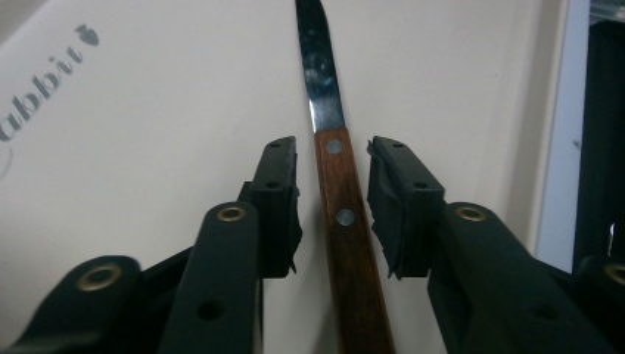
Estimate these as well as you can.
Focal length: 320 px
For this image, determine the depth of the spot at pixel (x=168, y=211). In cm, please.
about 12.3 cm

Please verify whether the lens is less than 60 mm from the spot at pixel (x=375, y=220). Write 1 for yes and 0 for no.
0

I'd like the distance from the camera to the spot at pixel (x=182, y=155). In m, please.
about 0.133 m

